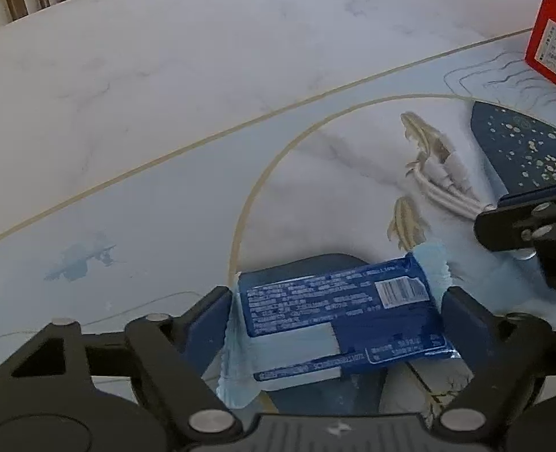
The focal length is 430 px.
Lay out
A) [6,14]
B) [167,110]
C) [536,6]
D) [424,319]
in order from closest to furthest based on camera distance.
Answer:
[424,319] < [167,110] < [536,6] < [6,14]

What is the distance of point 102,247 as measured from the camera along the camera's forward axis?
18.8cm

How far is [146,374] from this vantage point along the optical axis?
78mm

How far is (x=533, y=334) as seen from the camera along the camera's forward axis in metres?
0.08

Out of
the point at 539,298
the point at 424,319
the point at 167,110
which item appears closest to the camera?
the point at 424,319

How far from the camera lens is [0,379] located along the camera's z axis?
6.8 centimetres

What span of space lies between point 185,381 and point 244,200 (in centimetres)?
13.3

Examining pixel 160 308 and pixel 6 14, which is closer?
pixel 160 308

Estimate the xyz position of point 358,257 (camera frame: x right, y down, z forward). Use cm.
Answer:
(3.4, 1.4, 18.1)

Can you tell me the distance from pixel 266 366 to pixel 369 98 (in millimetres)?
178

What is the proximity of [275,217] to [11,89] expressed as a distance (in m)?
0.24

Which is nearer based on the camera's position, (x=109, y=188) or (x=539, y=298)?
(x=539, y=298)

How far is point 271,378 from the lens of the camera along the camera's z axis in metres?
0.14

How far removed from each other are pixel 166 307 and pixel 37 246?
0.260 ft

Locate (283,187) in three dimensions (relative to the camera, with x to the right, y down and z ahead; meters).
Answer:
(0.003, -0.019, 0.207)

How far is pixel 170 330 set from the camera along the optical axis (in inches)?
4.13

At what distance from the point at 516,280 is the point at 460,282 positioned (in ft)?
0.09

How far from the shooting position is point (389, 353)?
0.13 meters

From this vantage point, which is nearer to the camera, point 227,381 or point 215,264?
point 227,381

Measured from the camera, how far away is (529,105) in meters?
0.25

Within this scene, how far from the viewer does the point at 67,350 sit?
8.3cm

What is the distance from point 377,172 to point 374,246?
46mm

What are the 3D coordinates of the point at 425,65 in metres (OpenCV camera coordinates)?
(0.103, -0.114, 0.275)
